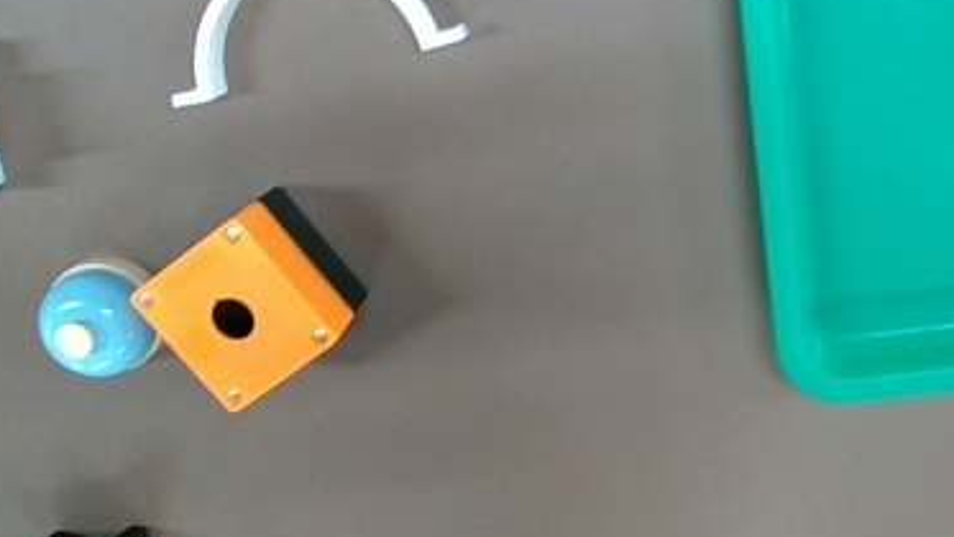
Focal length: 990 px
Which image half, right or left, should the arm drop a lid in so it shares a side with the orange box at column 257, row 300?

left

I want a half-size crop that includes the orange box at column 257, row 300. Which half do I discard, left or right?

right

